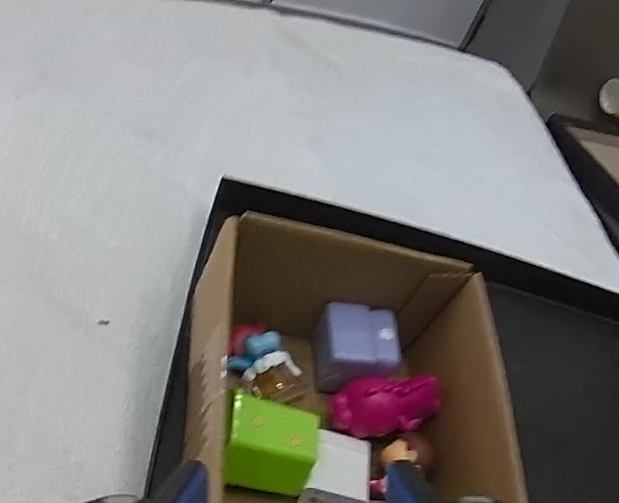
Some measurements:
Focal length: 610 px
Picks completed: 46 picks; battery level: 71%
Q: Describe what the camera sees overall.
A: An open cardboard box sits within a black-edged area beside a pale, whitish surface. Inside the box are several small, colorful items, including green, purple, magenta and white ones.
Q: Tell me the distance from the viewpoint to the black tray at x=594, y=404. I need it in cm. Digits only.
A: 46.9
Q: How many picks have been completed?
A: 46 picks
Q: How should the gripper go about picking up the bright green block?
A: Reach in from above and grip its sides gently.
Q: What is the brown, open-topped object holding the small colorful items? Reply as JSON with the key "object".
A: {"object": "cardboard box"}
